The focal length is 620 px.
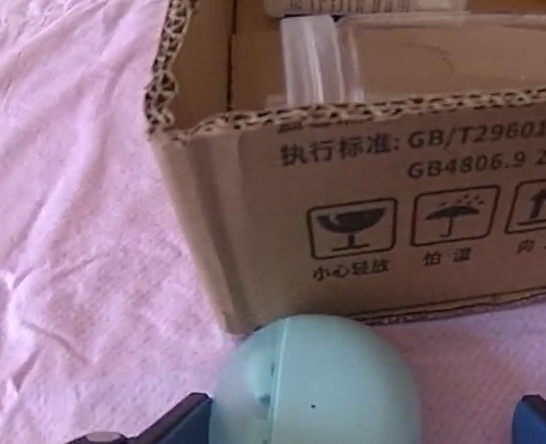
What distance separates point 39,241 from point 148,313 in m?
0.054

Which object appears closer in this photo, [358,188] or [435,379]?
[358,188]

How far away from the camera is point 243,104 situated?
0.215m

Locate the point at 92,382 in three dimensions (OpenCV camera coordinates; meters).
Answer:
(-0.053, 0.046, 0.171)

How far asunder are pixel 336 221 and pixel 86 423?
0.301ft

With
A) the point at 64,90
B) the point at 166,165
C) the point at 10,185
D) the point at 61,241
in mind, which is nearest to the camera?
the point at 166,165

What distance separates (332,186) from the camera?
0.129 meters

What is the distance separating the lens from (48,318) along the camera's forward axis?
18.7cm

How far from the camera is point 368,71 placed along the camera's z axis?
0.135 metres

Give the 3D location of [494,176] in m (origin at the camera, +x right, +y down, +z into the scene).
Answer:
(0.048, -0.010, 0.129)

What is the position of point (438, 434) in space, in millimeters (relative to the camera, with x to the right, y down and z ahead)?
(42, 55, 150)

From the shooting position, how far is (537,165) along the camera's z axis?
127mm

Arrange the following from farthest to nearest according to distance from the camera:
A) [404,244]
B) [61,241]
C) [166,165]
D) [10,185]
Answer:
1. [10,185]
2. [61,241]
3. [404,244]
4. [166,165]

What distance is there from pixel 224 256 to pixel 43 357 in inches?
3.00

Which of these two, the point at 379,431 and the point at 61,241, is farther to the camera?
the point at 61,241

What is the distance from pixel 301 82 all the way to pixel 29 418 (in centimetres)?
12.1

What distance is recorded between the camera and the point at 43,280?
0.197m

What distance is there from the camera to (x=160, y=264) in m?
0.197

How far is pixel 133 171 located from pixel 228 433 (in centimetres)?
12.4

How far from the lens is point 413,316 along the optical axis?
16.9 centimetres

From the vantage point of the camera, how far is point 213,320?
7.14 inches

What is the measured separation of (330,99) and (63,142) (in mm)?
149

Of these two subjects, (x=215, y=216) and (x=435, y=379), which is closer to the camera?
(x=215, y=216)
